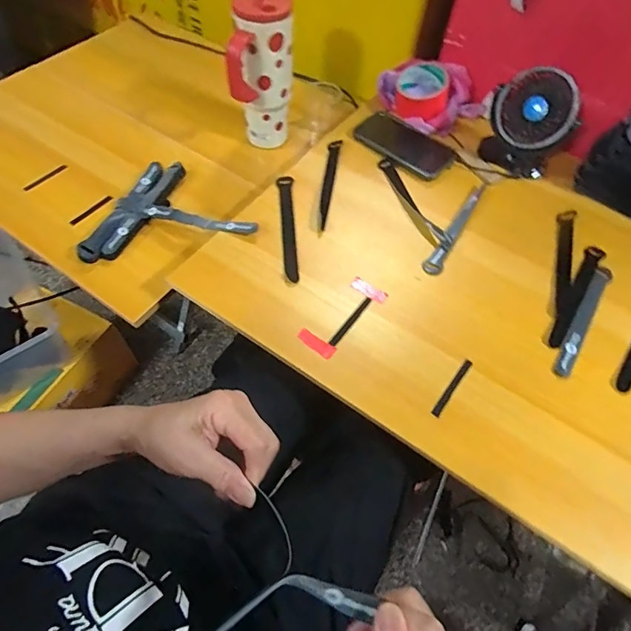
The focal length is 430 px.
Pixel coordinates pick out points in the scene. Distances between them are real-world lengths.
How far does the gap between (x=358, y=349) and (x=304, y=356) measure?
6.5 centimetres

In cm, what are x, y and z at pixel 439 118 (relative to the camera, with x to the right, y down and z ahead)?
(20.9, -33.3, 71.9)

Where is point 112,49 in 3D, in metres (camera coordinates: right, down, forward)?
(-0.432, -0.564, 0.906)

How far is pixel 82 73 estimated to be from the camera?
0.871 metres

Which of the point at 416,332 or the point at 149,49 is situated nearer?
the point at 416,332

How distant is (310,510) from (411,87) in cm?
70.4

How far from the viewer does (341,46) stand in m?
0.937

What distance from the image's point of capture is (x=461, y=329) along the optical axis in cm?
53.3

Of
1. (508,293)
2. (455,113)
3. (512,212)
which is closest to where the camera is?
(508,293)

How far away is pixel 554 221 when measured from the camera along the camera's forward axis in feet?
2.055

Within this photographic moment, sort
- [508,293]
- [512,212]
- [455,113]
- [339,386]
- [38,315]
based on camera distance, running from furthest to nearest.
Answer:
[38,315] → [455,113] → [512,212] → [508,293] → [339,386]

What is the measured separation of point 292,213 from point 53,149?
59.6cm

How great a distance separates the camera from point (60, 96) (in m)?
0.845

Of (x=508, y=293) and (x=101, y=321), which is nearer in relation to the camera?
(x=508, y=293)

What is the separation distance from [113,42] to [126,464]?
36.31 inches

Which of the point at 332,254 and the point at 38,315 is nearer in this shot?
the point at 332,254

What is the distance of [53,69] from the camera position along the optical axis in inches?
34.79

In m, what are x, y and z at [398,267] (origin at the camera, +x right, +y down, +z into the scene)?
(0.112, -0.064, 0.572)

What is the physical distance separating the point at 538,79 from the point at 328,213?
363mm

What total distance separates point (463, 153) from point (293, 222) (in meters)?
0.323

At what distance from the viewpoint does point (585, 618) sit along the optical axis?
845 mm

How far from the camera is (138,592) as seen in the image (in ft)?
1.034

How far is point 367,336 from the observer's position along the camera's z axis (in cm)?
51.7
